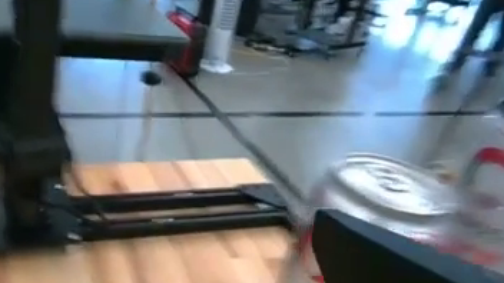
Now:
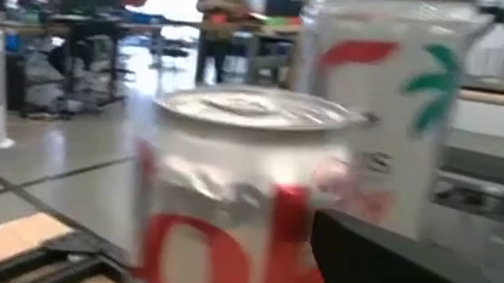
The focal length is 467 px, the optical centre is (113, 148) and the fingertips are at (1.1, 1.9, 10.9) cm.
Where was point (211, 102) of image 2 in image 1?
[370, 173]
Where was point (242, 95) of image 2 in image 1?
[394, 173]
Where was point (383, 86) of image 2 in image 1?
out of view
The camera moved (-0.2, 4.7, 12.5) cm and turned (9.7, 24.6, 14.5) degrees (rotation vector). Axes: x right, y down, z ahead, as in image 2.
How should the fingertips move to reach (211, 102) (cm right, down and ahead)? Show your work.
Same point in image 1: (370, 173)
Lens distortion: small
Without the rotation = (370, 173) rotated by (-9.7, -24.6, -14.5) degrees = (158, 211)
Parallax in y = 211 - 102 = 109 px
Pixels from centre = 211 - 148 = 63 px
Depth = (focal length · move down - pixels from centre · move ahead) / parallax = (467 · 4.7 - 63 · 12.5) / 109 = (2194.9 - 787.5) / 109 = 1407.4 / 109 = 12.9 cm
Right of the camera = (x - centre x) · depth / focal length = (211 - 113) · 12.9 / 467 = 2.7 cm
Down from the camera = (y - centre y) · depth / focal length = (102 - 148) · 12.9 / 467 = -1.3 cm
From the fingertips = (right, down, depth) - fingertips = (2.7, -1.3, 12.9) - (1.1, 1.9, 10.9) = (1.6, -3.2, 2.0) cm
Between the fingers? no
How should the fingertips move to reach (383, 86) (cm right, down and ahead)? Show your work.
Same point in image 1: out of view, so can't triangulate
Depth by eye ≈ 16.0 cm
Right of the camera = (x - centre x) · depth / focal length = (383 - 113) · 16.0 / 467 = 9.3 cm
Down from the camera = (y - centre y) · depth / focal length = (86 - 148) · 16.0 / 467 = -2.1 cm
From the fingertips = (right, down, depth) - fingertips = (9.3, -2.1, 16.0) - (1.1, 1.9, 10.9) = (8.2, -4.0, 5.1) cm
Between the fingers? no
